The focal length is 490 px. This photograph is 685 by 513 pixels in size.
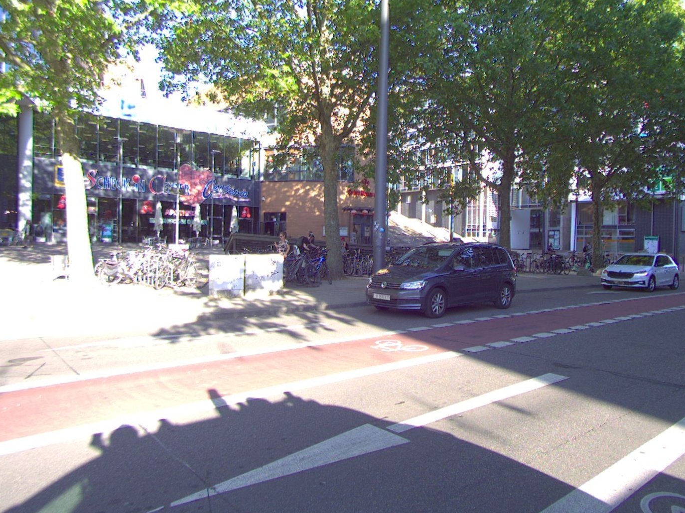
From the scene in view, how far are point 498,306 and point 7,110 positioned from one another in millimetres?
12267

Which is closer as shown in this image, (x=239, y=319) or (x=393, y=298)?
(x=239, y=319)

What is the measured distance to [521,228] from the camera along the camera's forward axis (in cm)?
7692

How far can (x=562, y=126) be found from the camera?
23358mm

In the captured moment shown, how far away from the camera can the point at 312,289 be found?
14.0 metres

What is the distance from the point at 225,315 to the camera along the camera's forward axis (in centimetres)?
1016

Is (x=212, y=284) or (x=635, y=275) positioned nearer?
(x=212, y=284)

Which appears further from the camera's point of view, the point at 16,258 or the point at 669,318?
the point at 16,258

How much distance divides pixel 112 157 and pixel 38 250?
13.4 meters

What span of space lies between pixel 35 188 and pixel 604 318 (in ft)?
122

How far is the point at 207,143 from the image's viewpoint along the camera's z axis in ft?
140

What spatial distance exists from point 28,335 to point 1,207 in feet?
106

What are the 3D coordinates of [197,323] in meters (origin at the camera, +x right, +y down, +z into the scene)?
(-2.72, 1.21, 9.24)

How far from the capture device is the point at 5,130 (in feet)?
122

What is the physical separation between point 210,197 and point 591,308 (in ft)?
119

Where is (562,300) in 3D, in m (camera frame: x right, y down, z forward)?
(6.26, 1.20, 14.28)

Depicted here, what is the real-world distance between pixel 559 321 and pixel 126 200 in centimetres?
3626

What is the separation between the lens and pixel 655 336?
8622mm

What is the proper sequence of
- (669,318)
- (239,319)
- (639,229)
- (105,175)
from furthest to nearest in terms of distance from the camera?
(639,229), (105,175), (669,318), (239,319)

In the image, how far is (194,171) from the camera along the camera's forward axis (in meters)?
42.2

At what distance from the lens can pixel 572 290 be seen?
58.6 feet

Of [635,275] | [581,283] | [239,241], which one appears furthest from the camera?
[239,241]

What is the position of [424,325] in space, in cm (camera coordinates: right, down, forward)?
(156, 127, 948)
